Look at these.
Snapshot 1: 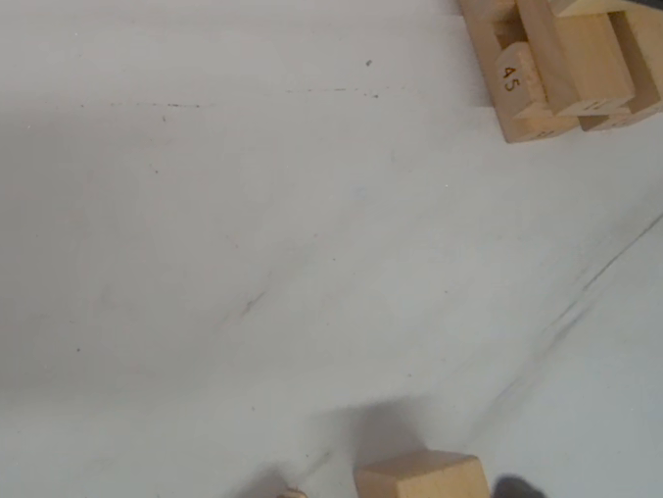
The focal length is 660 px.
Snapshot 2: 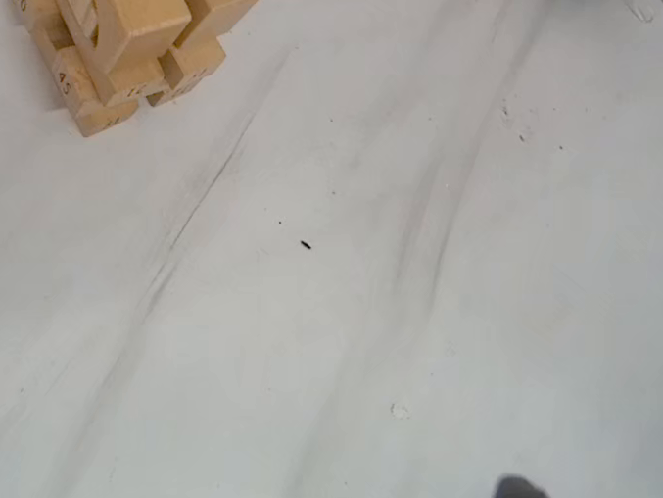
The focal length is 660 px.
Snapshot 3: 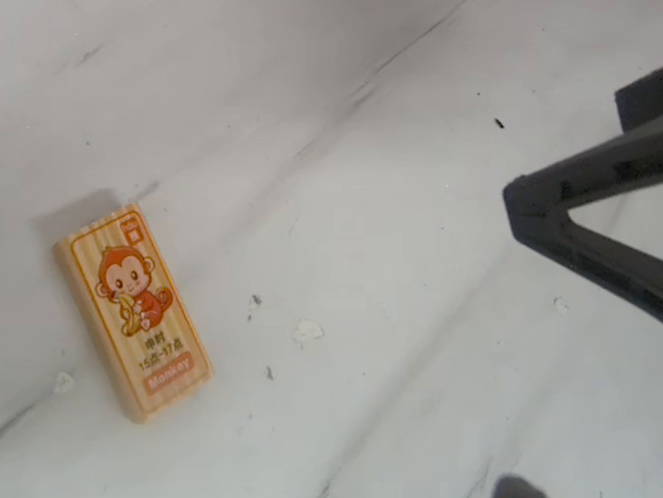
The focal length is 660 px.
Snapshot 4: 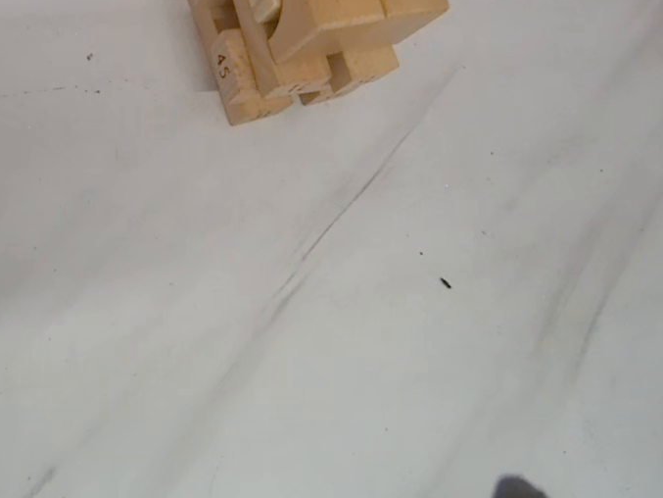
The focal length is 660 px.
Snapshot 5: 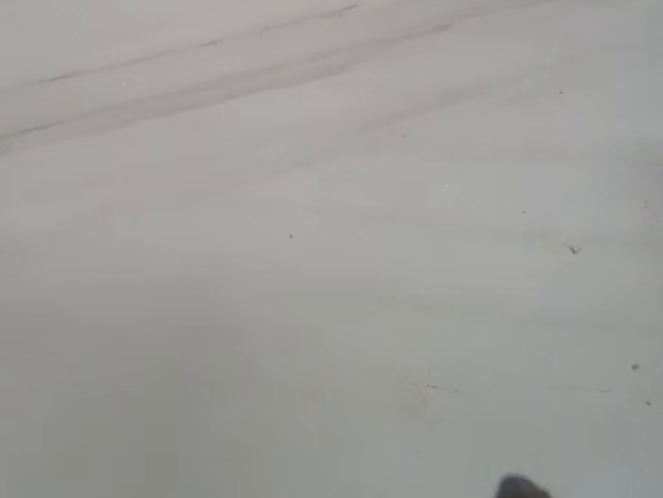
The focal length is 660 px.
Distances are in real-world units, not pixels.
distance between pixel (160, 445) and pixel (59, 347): 0.06m
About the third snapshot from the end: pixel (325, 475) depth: 0.26m
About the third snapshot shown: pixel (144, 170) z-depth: 0.23m
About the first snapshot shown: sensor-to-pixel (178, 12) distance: 0.25m
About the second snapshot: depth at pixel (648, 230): 0.51m
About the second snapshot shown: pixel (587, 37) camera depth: 0.54m
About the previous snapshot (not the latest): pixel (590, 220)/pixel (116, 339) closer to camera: pixel (116, 339)
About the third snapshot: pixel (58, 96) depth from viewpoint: 0.22m
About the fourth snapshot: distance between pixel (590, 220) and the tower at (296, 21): 0.22m
